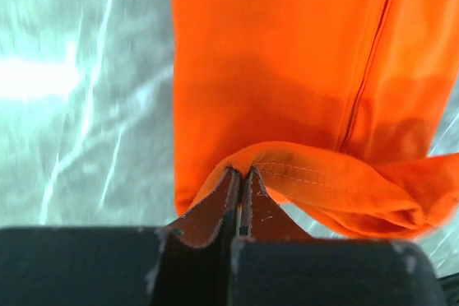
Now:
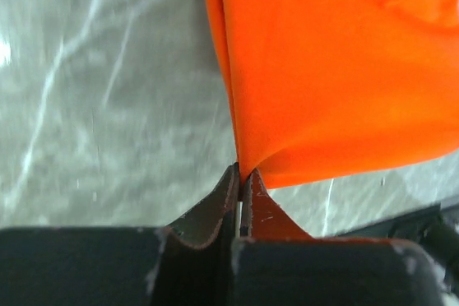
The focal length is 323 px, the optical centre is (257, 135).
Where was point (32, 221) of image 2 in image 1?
hidden
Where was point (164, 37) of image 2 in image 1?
[153, 144]
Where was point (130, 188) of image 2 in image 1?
hidden
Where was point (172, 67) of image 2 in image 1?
[164, 168]
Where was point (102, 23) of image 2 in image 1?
[93, 140]
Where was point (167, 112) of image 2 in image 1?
[162, 206]
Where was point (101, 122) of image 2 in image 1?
[99, 220]
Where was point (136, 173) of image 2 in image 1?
hidden
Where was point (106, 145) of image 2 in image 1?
hidden
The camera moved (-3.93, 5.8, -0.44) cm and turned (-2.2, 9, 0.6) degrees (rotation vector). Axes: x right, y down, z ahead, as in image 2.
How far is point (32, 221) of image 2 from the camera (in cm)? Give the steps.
Same point in image 1: hidden, so can't triangulate
Estimated depth ≈ 21.0 cm
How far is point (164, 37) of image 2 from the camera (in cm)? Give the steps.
Same point in image 1: (153, 144)
Lens distortion: small
Without the rotation = (153, 144) rotated by (2.2, -9, -0.6) degrees = (94, 133)
Parallax in y = 133 - 37 = 96 px
Pixels from centre = 133 - 135 = -2 px
Depth = (focal length × move down - pixels from centre × move ahead) / parallax = (323 × 5.8 - (-2) × (-0.44)) / 96 = (1873.4 - 0.88) / 96 = 1872.52 / 96 = 19.5 cm
